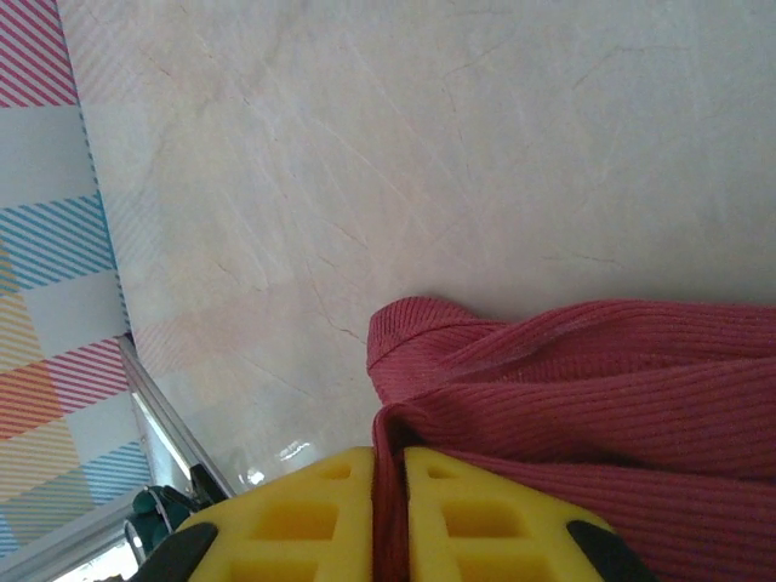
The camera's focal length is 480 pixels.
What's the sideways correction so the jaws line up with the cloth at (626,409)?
right 0.040 m
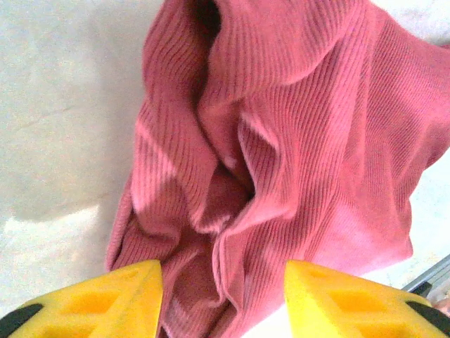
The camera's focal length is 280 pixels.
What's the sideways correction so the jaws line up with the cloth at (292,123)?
right 0.025 m
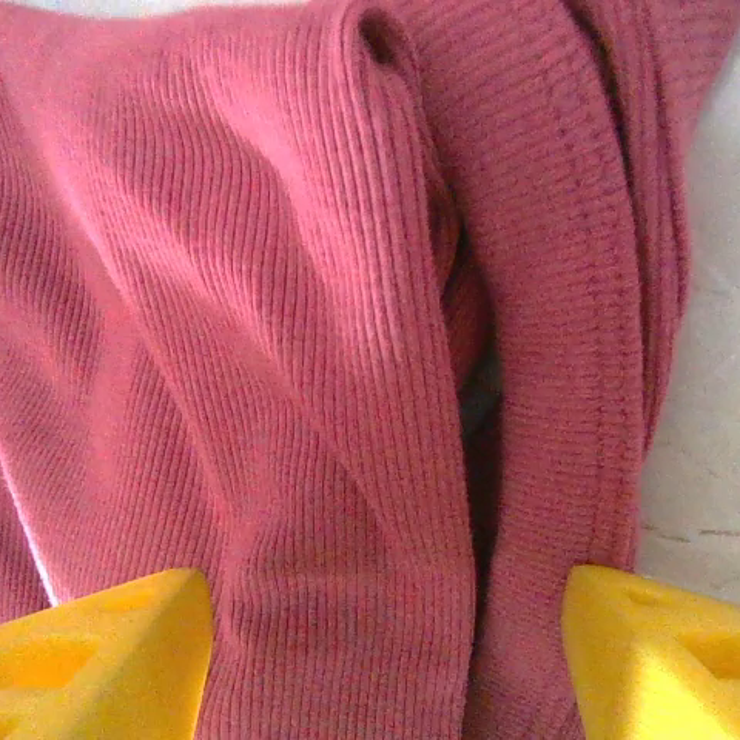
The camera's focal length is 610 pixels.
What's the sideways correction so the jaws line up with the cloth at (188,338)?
left 0.037 m
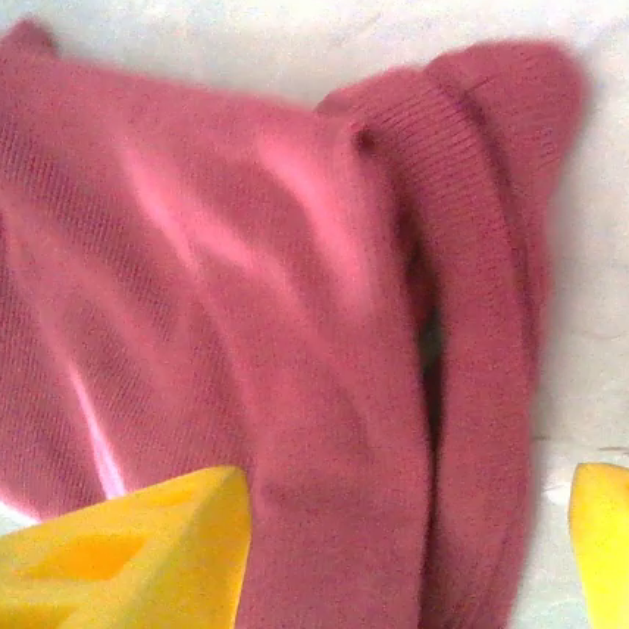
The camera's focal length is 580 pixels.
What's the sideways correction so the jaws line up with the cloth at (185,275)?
left 0.058 m
